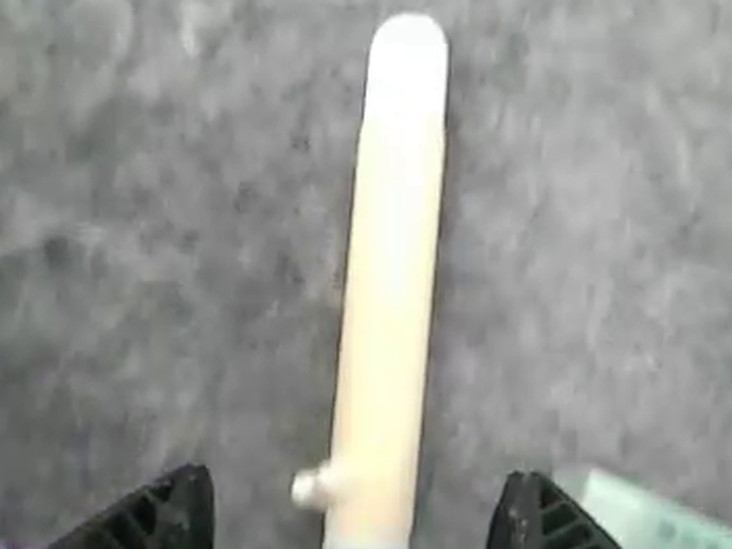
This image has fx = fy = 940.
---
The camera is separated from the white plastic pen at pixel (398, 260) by 0.130 m.
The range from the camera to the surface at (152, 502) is 0.113 m.
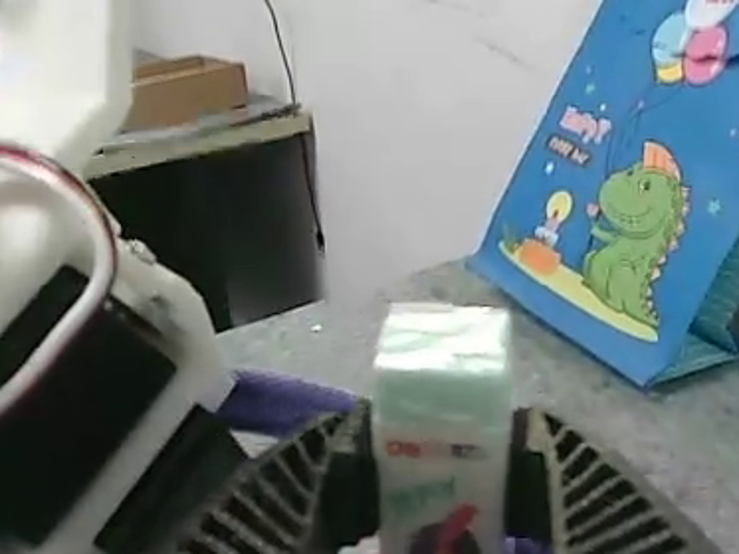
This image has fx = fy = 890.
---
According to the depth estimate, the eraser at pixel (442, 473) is 0.117 m from the camera.
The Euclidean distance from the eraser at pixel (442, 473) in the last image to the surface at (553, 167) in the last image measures 0.491 m.
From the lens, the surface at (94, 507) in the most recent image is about 0.140 m away.
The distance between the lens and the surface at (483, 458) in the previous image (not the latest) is 0.137 m.
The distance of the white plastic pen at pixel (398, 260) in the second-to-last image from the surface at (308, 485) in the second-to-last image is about 0.034 m.
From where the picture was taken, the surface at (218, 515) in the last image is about 0.100 m away.
